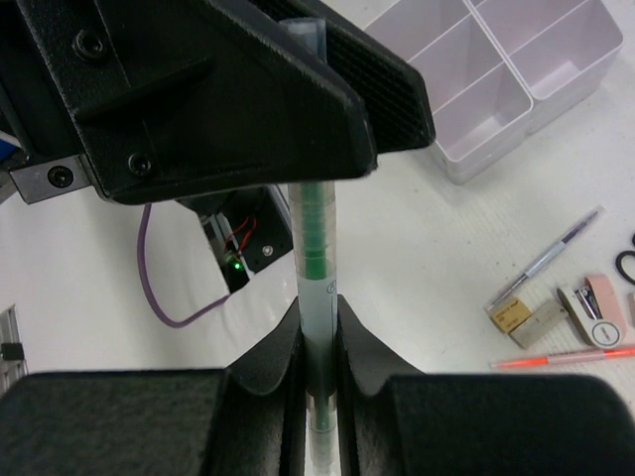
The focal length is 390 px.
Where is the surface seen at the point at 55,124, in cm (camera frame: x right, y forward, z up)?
(-7.2, 10.2, 3.2)

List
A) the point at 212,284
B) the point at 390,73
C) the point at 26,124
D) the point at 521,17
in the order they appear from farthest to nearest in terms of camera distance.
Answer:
the point at 212,284 → the point at 521,17 → the point at 26,124 → the point at 390,73

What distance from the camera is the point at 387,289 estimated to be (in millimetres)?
447

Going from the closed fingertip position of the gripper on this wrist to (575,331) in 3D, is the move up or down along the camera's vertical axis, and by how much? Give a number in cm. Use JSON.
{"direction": "down", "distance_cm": 6.7}

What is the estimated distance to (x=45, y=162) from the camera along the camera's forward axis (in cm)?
10.4

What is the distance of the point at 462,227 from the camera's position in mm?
433

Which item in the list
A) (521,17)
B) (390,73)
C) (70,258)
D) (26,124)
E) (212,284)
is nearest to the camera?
(390,73)

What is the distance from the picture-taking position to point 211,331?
1.686 feet

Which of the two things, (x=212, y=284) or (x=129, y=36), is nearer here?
(x=129, y=36)

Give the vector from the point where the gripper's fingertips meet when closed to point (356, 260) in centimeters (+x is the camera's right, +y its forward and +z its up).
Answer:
(3.9, 31.9, -0.2)

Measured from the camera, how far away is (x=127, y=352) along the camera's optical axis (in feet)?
1.818

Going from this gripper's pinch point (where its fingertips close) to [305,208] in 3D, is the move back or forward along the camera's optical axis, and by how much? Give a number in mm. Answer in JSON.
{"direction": "back", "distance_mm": 68}

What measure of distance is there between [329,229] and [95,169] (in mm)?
66

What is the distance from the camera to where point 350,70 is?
81 mm

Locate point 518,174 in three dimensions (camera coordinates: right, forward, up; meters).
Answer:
(0.211, 0.424, 0.077)

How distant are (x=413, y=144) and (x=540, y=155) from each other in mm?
411

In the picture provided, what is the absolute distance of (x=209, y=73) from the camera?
7.9 centimetres

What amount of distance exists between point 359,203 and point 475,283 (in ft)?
0.537

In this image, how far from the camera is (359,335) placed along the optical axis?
0.098m

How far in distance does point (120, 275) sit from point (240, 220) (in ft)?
0.730

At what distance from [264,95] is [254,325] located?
447mm

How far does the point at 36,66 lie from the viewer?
9.7cm

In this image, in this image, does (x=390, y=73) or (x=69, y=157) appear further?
(x=69, y=157)

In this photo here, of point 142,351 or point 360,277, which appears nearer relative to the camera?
point 360,277

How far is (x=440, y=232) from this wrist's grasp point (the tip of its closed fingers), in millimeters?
321

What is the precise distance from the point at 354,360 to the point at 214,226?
0.496 meters

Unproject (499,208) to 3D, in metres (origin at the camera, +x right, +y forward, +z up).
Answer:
(0.190, 0.424, 0.038)
